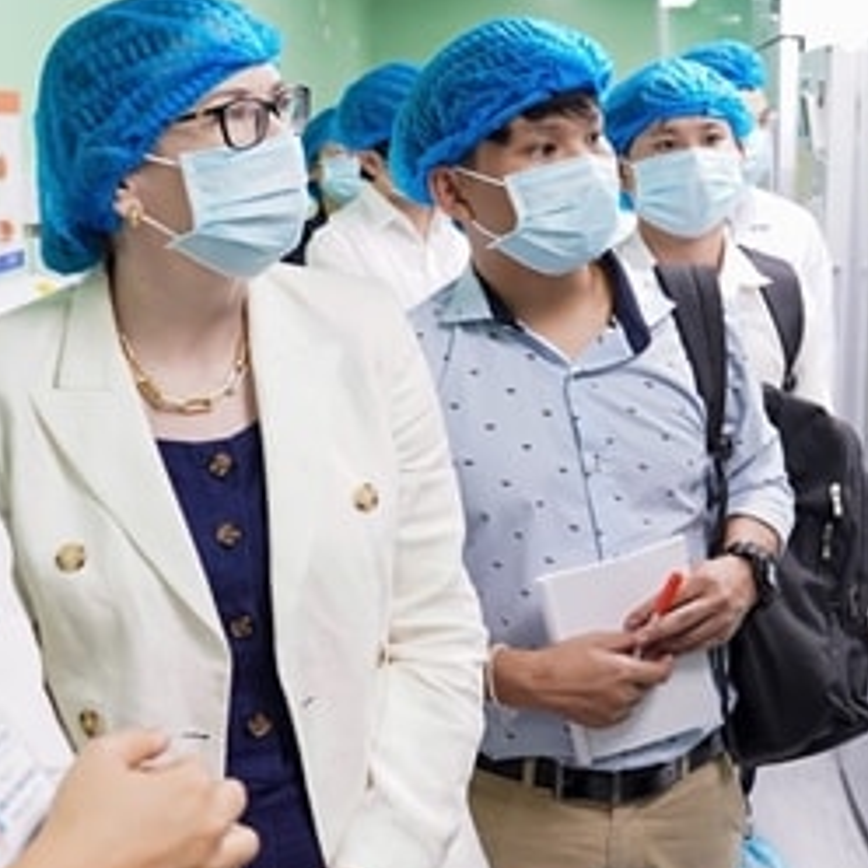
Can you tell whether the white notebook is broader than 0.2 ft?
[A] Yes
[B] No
[A] Yes
